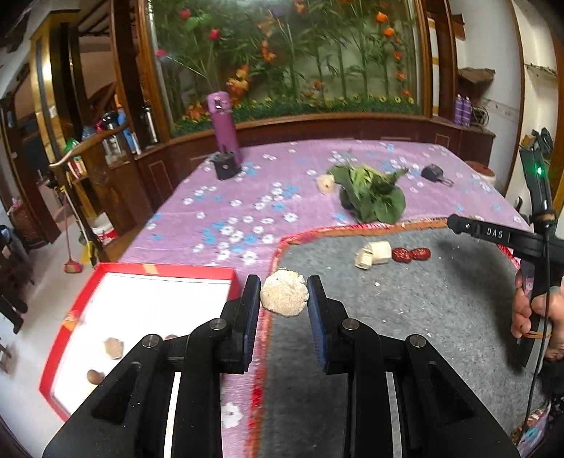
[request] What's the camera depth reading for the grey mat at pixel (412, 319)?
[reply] The photo places the grey mat at pixel (412, 319) at a depth of 0.204 m.
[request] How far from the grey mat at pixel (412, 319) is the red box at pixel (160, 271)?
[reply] A straight line from the red box at pixel (160, 271) to the grey mat at pixel (412, 319) would be 0.327 m long.
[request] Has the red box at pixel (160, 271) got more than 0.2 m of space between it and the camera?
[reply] yes
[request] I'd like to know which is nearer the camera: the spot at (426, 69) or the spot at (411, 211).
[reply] Comparing the spot at (426, 69) with the spot at (411, 211), the nearer to the camera is the spot at (411, 211).
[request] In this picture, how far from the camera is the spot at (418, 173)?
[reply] The range from the camera to the spot at (418, 173) is 0.481 m.
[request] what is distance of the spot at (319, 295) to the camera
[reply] The depth of the spot at (319, 295) is 0.099 m.
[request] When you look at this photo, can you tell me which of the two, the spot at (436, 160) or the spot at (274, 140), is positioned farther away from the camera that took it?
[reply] Of the spot at (436, 160) and the spot at (274, 140), the one farther from the camera is the spot at (274, 140).
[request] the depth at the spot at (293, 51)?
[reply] The spot at (293, 51) appears at a camera distance of 1.038 m.
